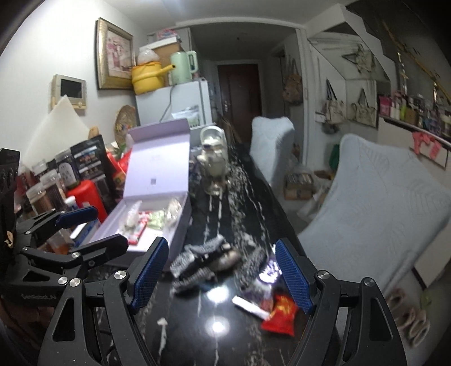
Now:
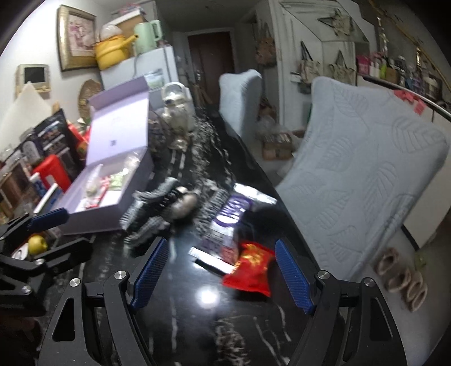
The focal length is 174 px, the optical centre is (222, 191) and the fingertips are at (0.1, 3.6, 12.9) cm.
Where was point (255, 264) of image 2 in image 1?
[286, 313]
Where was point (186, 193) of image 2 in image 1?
[230, 249]
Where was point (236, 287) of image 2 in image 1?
[271, 329]
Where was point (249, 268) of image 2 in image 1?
[281, 316]
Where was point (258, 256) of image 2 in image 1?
[288, 307]
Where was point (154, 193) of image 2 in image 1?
[204, 249]
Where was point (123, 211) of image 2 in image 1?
[172, 258]
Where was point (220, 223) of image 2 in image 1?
[262, 281]
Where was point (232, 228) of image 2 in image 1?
[271, 286]
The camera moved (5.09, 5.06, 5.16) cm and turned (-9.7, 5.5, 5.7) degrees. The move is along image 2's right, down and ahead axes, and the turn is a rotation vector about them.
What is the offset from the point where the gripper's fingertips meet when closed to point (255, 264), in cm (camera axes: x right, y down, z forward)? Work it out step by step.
Match in image 1: (286, 313)
Lens distortion: too large to triangulate
Estimated depth ≈ 17.2 cm
Right of the camera ≈ 3.6 cm
Down from the camera ≈ 7.7 cm
Offset = (right, down, depth) - fingertips = (3.6, 7.7, 17.2) - (0.1, 3.6, 12.9) = (3.5, 4.1, 4.3) cm
Between the fingers? no
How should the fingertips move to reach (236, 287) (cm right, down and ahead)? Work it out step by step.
Match in image 1: (271, 329)
Lens distortion: too large to triangulate
Estimated depth ≈ 16.1 cm
Right of the camera ≈ 1.5 cm
Down from the camera ≈ 9.9 cm
Offset = (right, down, depth) - fingertips = (1.5, 9.9, 16.1) - (0.1, 3.6, 12.9) = (1.4, 6.3, 3.2) cm
Between the fingers? no
